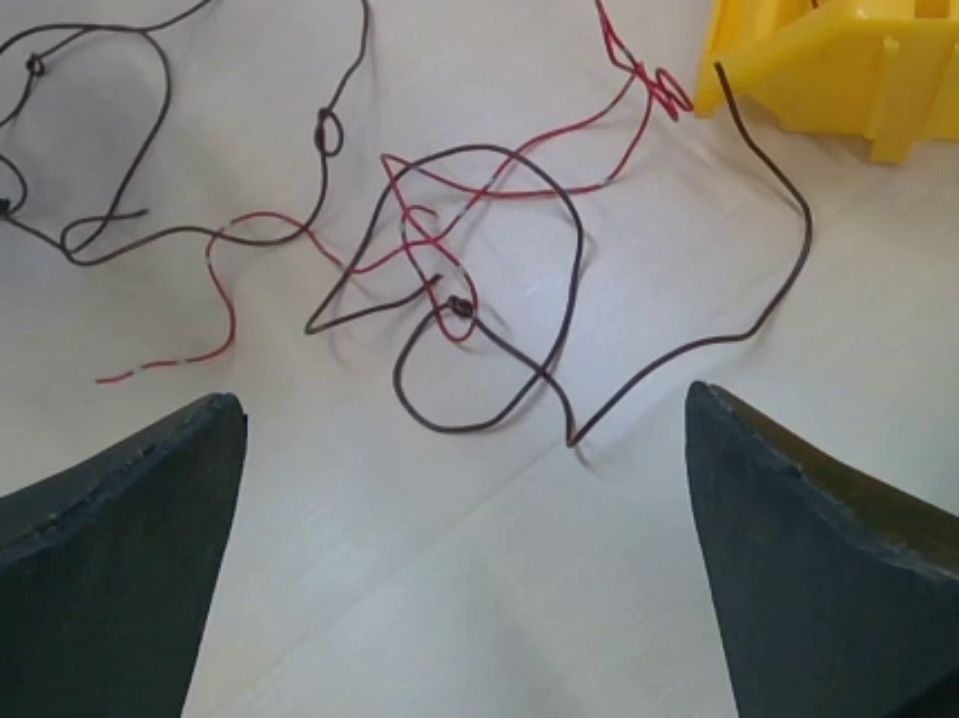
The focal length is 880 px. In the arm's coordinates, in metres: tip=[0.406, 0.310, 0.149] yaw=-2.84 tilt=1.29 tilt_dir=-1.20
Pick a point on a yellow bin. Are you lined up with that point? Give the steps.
Yellow bin: pixel (935, 23)
Going straight down, the gripper lands at: (579, 517)
Offset right in the image ≈ 0.098 m
Offset up in the image ≈ 0.089 m
Image right, in the arm's axes = (cos(yaw), sin(yaw)) = (cos(-2.84), sin(-2.84)) = (-0.955, -0.297)
Image up, in the arm's axes = (-sin(yaw), cos(yaw)) = (0.297, -0.955)
Move = offset right × image right + offset up × image up = 0.098 × (-0.955, -0.297) + 0.089 × (0.297, -0.955) = (-0.067, -0.114) m
Target = tip + move = (0.406, 0.310) + (-0.067, -0.114) = (0.339, 0.196) m
Distance to move = √((-0.067)² + (-0.114)²) = 0.132 m
Lined up (within 0.02 m)? 0.132 ≥ 0.02, so no
